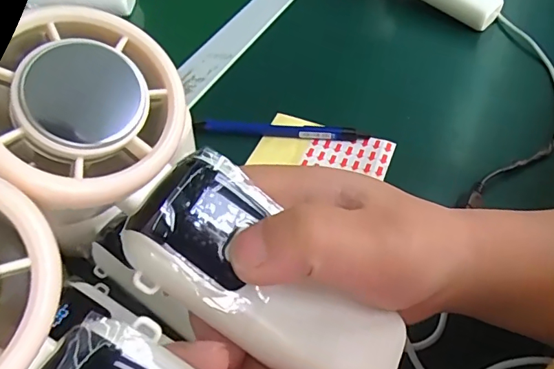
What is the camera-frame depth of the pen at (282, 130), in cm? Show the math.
Opposite edges: (194, 126), (369, 135)
Actual size parallel to the image plane ≈ 13.7 cm
Size in pixels = √((369 − 194)² + (135 − 126)²) = 175 px
Focal length ≈ 470 px
Depth = focal length × actual size ÷ size in pixels = 470 × 13.7 ÷ 175 = 36.8 cm
